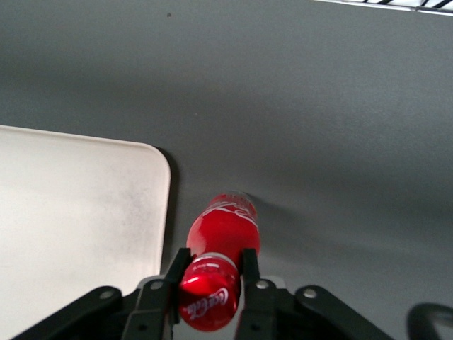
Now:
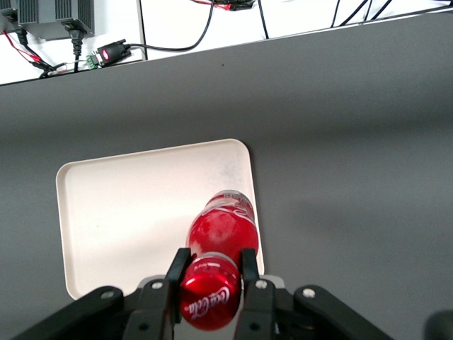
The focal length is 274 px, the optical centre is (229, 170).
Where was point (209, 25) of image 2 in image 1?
out of view
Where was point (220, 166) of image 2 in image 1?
[122, 183]
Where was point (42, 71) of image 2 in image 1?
out of view
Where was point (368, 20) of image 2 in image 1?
[428, 7]
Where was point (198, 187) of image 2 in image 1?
[81, 206]
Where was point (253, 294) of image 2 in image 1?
on the gripper
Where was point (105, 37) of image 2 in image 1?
out of view
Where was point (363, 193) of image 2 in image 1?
[332, 286]
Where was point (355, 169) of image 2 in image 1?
[332, 246]
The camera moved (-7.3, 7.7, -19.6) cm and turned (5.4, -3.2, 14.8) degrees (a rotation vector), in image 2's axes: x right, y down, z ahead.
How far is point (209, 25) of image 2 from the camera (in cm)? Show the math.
Match in image 1: out of view, so can't triangulate
Estimated depth ≈ 51.6 cm
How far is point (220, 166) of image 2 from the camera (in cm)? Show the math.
Match in image 1: (122, 183)
Lens distortion: small
Corrected for the turn = (122, 183) rotated by (-5.4, 3.2, -14.8) degrees = (148, 233)
Shift in x = 148 - 220 = -72 px
Pixels from centre = 148 - 229 = -81 px
Depth = (focal length * move right - pixels from centre * move ahead) / shift = (274 * (-7.3) - (-81) * (-19.6)) / (-72) = (-2000.2 - 1587.6) / (-72) = -3587.8 / (-72) = 49.8 cm
